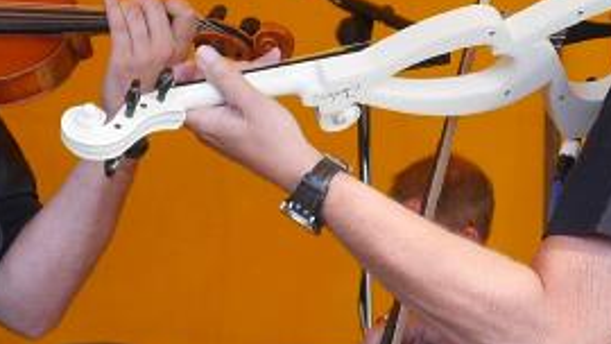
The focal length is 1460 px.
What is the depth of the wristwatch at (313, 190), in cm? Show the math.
Edge pixels: (341, 163), (298, 225)
True span ~ 6.6 cm
Apparent span = sqrt((341 - 298)**2 + (225 - 163)**2) = 75 px
Distance from the camera = focal length * true span / apparent span = 1460 * 6.6 / 75 = 128.5 cm
